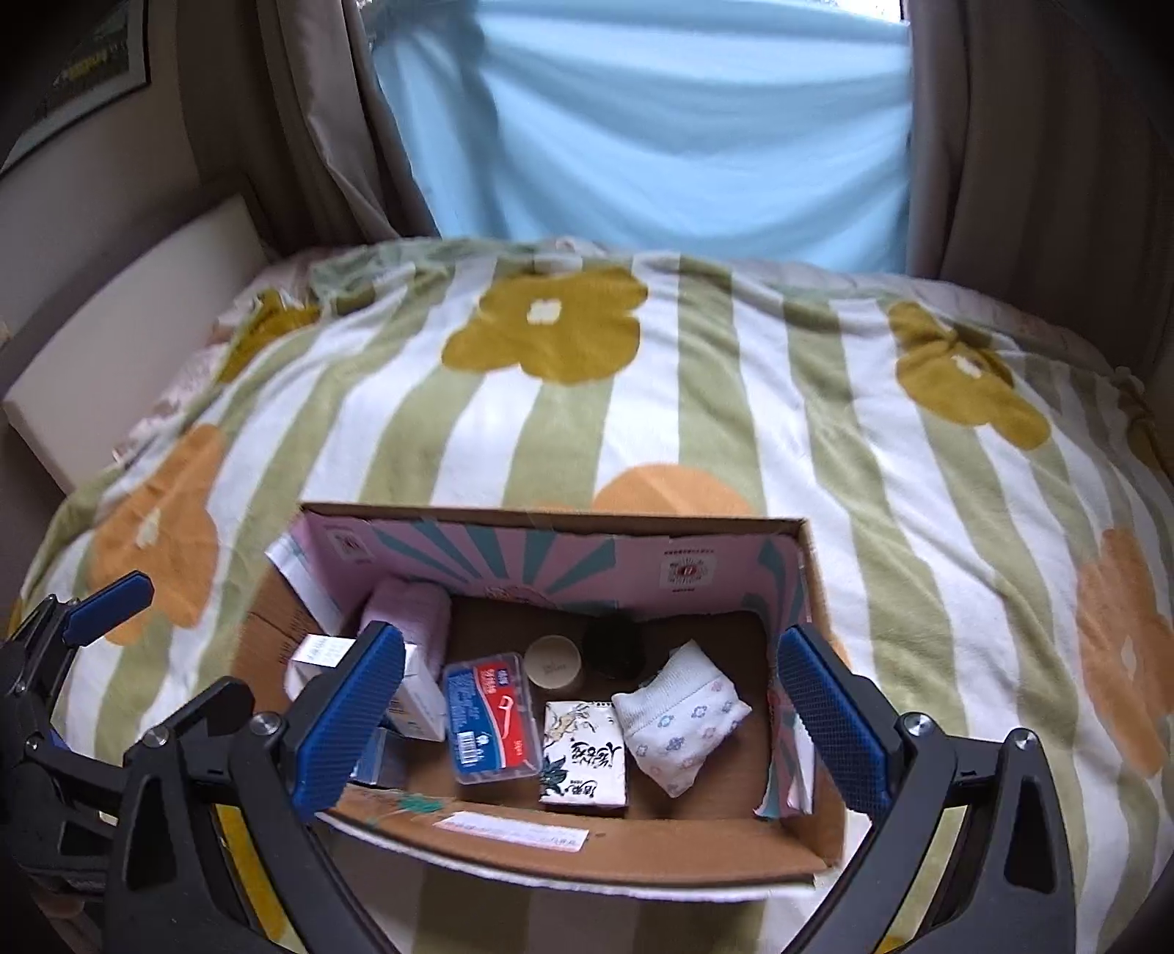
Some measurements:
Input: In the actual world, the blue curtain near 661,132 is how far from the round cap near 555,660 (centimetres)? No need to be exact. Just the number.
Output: 95
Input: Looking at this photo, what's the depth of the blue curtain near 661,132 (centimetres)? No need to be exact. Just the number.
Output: 67
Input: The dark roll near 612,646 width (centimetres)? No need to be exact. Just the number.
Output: 4
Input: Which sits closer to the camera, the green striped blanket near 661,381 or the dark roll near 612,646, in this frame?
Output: dark roll
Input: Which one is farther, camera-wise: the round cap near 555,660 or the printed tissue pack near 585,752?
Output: round cap
